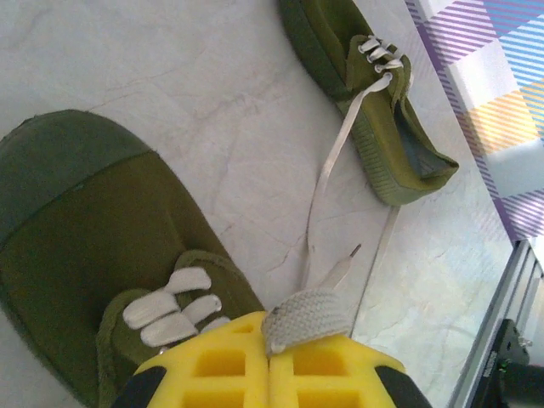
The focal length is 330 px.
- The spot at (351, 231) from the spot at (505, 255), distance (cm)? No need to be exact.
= 38
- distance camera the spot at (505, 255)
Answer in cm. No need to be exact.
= 54
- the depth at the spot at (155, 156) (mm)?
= 182
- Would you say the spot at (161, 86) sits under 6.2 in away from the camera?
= no
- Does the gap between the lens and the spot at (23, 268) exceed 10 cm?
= yes
